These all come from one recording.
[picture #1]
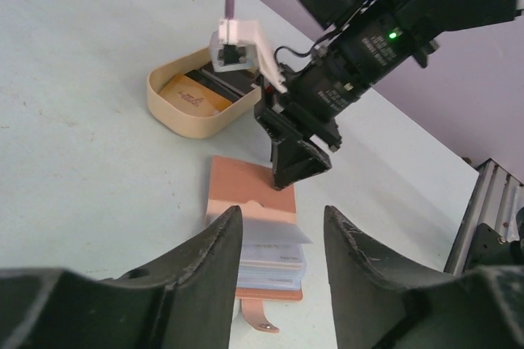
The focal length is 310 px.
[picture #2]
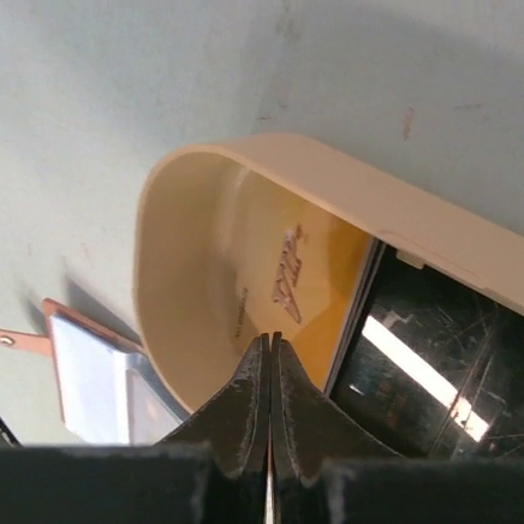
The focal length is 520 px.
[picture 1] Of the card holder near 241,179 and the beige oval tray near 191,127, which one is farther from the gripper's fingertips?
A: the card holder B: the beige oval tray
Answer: B
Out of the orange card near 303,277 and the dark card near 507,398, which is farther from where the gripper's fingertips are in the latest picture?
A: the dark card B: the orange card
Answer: A
